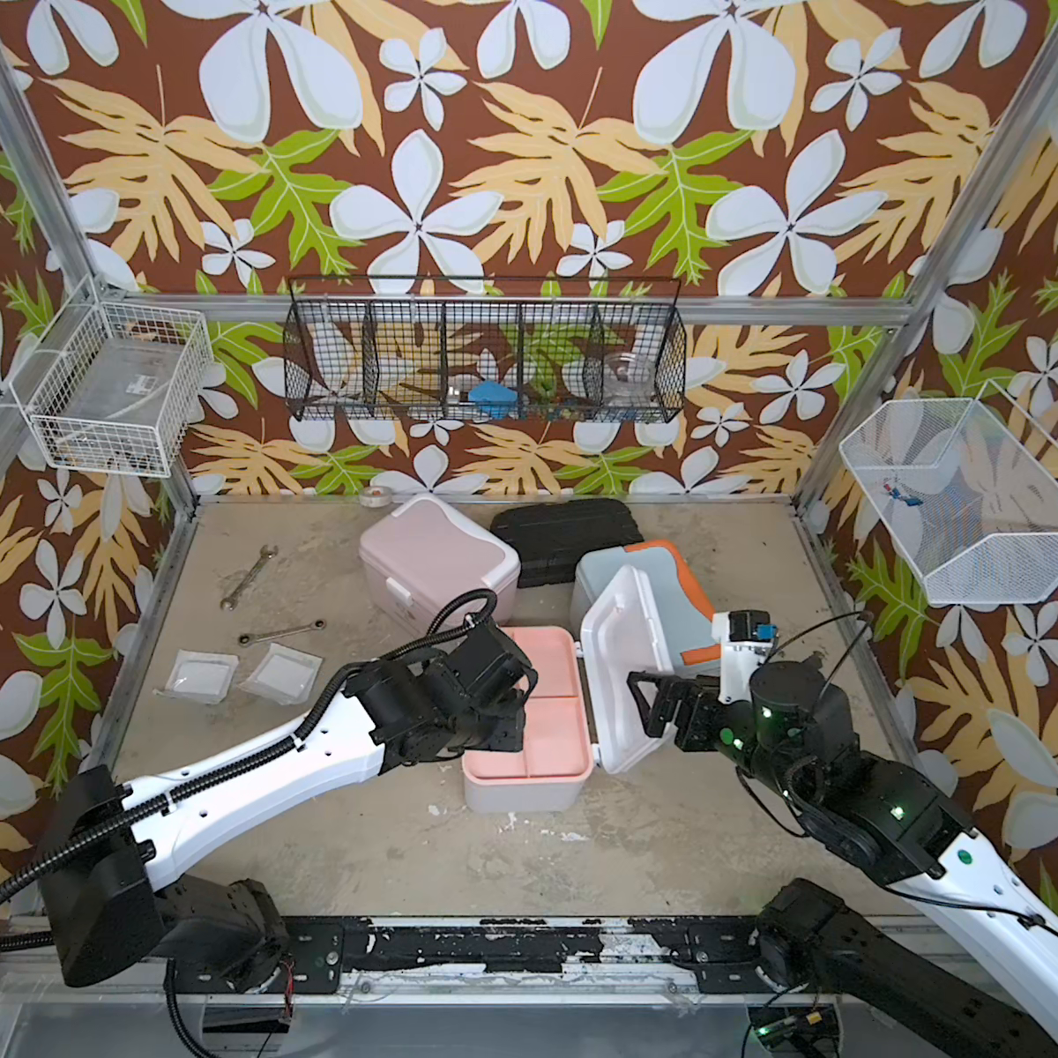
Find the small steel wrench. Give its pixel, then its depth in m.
(244, 641), 1.037 m
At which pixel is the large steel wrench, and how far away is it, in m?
(227, 603), 1.083 m
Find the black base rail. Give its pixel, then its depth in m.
(316, 954), 0.760 m
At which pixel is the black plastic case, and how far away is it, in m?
(547, 553), 0.982 m
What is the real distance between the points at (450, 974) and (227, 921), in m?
0.30
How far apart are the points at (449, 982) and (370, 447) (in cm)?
84.4
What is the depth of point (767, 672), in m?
0.55
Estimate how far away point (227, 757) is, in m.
0.47
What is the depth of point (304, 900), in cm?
80.5
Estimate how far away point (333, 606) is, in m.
1.09
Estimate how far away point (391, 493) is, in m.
1.25
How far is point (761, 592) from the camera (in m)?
1.10
